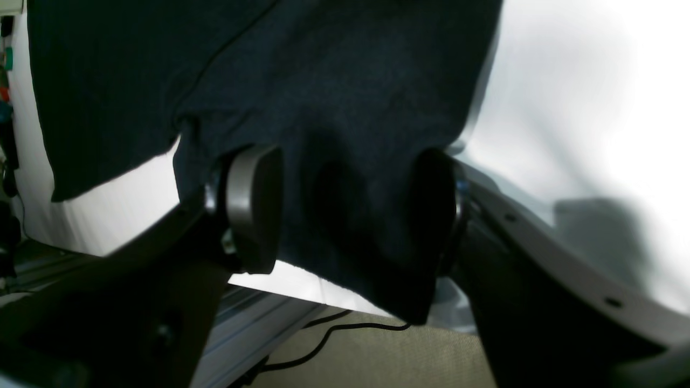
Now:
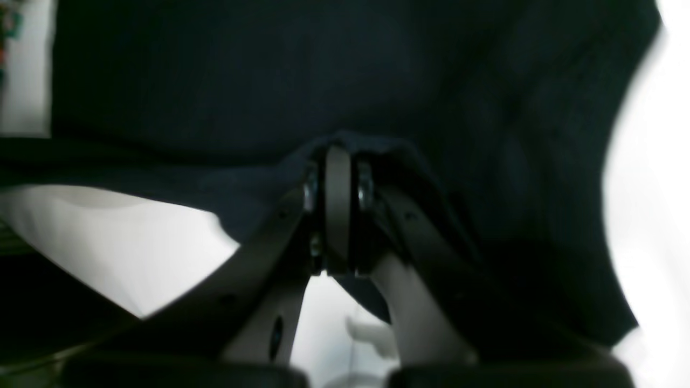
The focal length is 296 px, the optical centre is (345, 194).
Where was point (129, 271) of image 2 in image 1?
[113, 220]
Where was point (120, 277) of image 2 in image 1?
[111, 232]
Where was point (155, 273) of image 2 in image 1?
[126, 207]
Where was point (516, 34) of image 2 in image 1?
out of view
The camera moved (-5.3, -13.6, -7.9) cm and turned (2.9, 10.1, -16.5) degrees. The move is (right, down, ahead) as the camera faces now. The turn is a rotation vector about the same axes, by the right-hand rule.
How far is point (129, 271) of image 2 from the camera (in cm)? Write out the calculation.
Match in image 1: (113, 220)
Lens distortion: small
Without the rotation = (113, 220) rotated by (-2.9, -10.1, 16.5) degrees = (15, 153)
Parallax in y = 153 - 271 = -118 px
Pixels from centre = 153 - 194 = -41 px
Depth = (focal length × move down - pixels from centre × move ahead) / parallax = (296 × (-13.6) - (-41) × (-7.9)) / (-118) = (-4025.6 - 323.9) / (-118) = -4349.5 / (-118) = 36.9 cm
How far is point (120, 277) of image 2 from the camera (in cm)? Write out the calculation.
Match in image 1: (111, 232)
Lens distortion: small
Without the rotation = (111, 232) rotated by (-2.9, -10.1, 16.5) degrees = (7, 166)
Parallax in x = 7 - 120 = -113 px
Pixels from centre = 7 - 345 = -338 px
Depth = (focal length × move right - pixels from centre × move ahead) / parallax = (296 × (-5.3) - (-338) × (-7.9)) / (-113) = (-1568.8 - 2670.2) / (-113) = -4239 / (-113) = 37.5 cm
